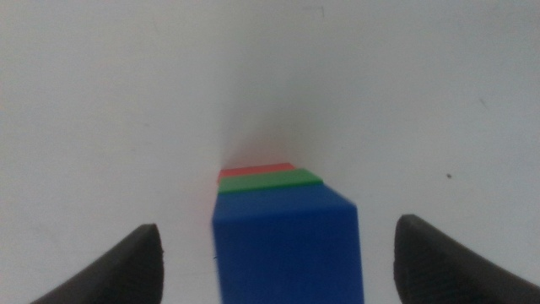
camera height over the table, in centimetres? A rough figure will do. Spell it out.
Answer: twenty-five centimetres
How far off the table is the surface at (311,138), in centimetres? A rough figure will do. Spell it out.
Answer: zero centimetres
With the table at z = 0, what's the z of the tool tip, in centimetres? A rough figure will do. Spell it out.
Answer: fourteen centimetres
